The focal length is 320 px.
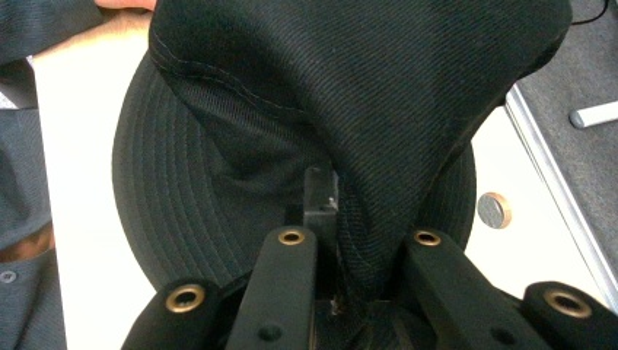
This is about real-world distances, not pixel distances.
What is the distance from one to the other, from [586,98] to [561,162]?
13.26 inches

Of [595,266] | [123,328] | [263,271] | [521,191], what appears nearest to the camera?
[263,271]

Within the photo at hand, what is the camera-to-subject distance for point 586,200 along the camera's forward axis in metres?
1.139

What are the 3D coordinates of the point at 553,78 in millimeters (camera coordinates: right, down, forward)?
(1009, -402, 1289)

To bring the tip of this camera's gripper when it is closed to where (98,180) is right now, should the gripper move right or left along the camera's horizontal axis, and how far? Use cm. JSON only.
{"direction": "left", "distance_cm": 25.7}

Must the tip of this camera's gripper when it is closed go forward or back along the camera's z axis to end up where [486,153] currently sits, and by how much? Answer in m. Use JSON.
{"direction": "forward", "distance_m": 0.317}

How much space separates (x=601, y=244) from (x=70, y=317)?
1.489 metres

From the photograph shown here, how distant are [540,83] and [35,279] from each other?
5.330ft

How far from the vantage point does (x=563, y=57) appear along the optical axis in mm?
1328

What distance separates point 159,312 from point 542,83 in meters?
1.616

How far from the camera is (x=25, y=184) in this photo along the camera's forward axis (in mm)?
388

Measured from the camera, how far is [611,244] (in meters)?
1.101

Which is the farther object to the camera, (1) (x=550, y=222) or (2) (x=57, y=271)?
(1) (x=550, y=222)

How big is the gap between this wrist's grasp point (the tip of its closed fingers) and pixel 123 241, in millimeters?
333

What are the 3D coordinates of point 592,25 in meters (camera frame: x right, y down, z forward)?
(1.261, -0.665, 1.395)

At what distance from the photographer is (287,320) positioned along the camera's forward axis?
0.052 m

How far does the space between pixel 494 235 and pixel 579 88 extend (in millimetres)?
1322

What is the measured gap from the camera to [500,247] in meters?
0.396

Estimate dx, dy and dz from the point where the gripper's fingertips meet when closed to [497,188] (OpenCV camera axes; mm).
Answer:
(243, 9, 306)

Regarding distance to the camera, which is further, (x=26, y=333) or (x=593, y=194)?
(x=593, y=194)

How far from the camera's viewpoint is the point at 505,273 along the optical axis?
38.8cm

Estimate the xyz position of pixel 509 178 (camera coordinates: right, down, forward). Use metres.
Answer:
(0.272, 0.004, 0.424)

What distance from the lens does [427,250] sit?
74 mm

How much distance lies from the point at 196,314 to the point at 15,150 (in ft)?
1.609

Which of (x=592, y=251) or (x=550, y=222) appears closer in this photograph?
(x=550, y=222)

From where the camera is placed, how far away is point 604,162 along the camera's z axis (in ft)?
3.914

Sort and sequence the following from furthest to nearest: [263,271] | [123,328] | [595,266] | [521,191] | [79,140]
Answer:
[595,266] → [521,191] → [79,140] → [123,328] → [263,271]
